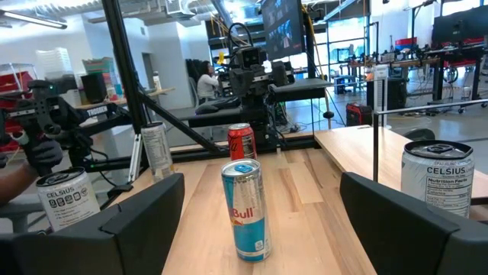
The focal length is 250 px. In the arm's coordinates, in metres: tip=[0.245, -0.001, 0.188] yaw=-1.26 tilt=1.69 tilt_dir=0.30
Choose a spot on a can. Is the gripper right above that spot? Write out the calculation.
Can: at (248, 210)
Spot straight below the gripper: below the image
Error right in the image ≈ -0.019 m
Error up in the image ≈ 0.186 m
Image right, in the arm's axes = (cos(yaw), sin(yaw)) = (cos(-1.26), sin(-1.26)) = (0.306, -0.952)
Image up, in the arm's axes = (-sin(yaw), cos(yaw)) = (0.952, 0.306)
Move = error right · image right + error up · image up = -0.019 · (0.306, -0.952) + 0.186 · (0.952, 0.306) = (0.171, 0.075) m
Goal = tip + move = (0.245, -0.001) + (0.171, 0.075) = (0.416, 0.074) m
Length of the move = √(0.171² + 0.075²) = 0.187 m
Lined up (within 0.02 m)? 0.187 ≥ 0.02, so no
